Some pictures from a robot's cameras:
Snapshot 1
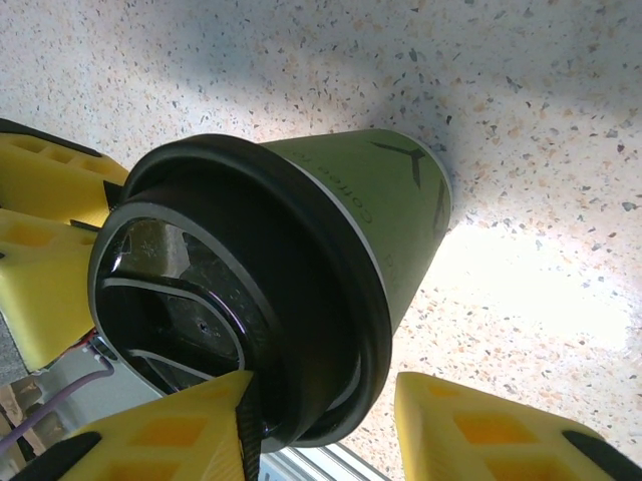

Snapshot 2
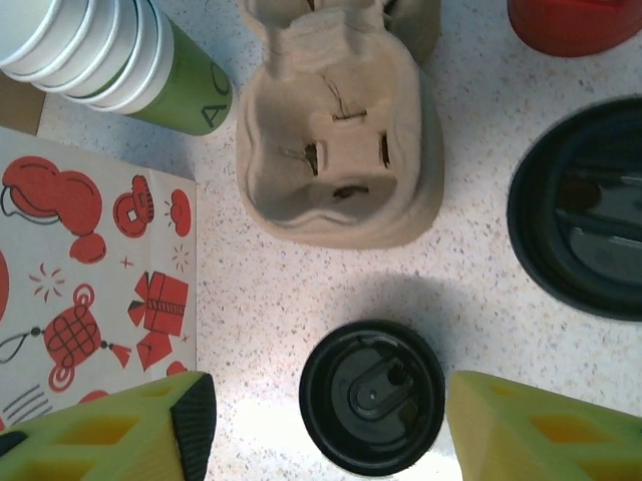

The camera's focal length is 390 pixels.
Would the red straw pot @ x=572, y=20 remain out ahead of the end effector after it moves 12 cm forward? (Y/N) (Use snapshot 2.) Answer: Y
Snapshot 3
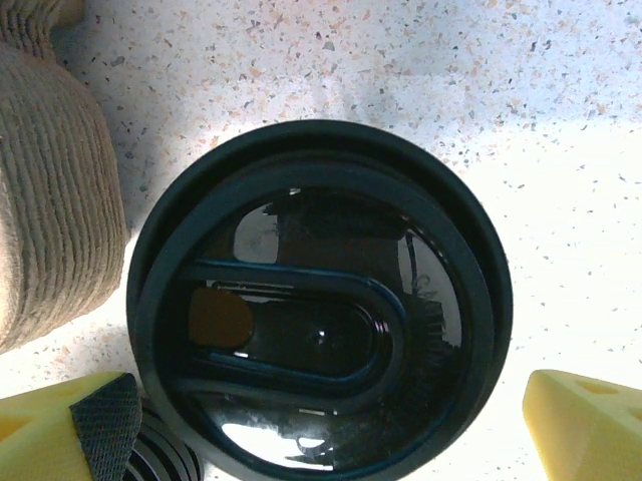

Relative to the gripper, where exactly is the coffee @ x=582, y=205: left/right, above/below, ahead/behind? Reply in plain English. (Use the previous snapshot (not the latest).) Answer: 9.7 cm to the right, 2.0 cm up and 7.2 cm forward, gripper frame.
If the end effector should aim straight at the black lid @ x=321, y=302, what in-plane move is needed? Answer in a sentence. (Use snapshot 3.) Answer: You'd go 0.2 cm to the left and 2.1 cm up.
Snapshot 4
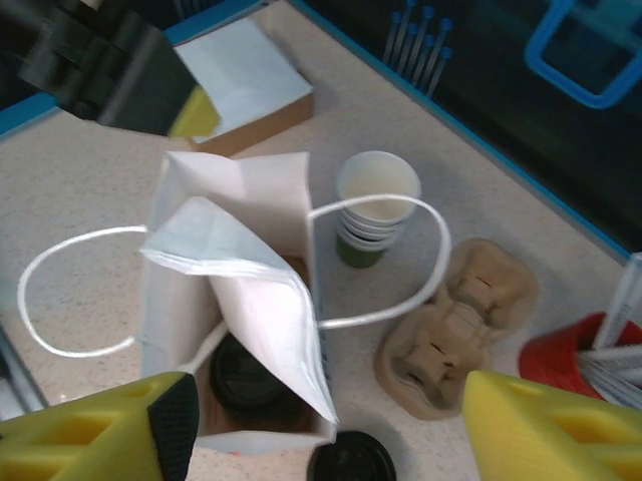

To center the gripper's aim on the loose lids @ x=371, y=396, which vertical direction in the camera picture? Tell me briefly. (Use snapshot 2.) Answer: Looks like down.
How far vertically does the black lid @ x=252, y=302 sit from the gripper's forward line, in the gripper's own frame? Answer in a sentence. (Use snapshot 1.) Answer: Go 2.7 cm up.
